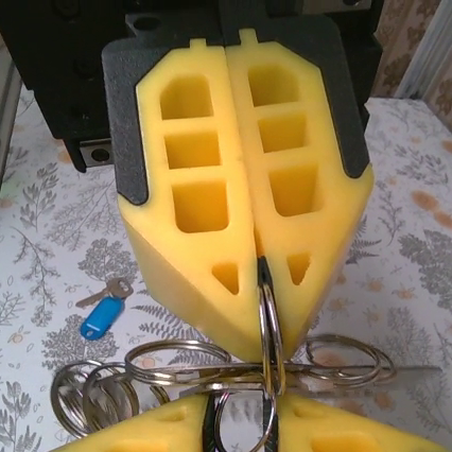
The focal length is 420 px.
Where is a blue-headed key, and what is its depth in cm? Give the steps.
Position in the image: (111, 297)
Edge pixels: (80, 331), (122, 279)
Size in the image = √((122 - 80)² + (331 - 279)²) = 67 px
Physical size ≈ 6.6 cm
Distance from the camera = focal length × physical size / size in the image = 420 × 6.6 / 67 = 41.4 cm
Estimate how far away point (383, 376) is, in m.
0.386
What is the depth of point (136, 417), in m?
0.078
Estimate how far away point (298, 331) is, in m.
0.076
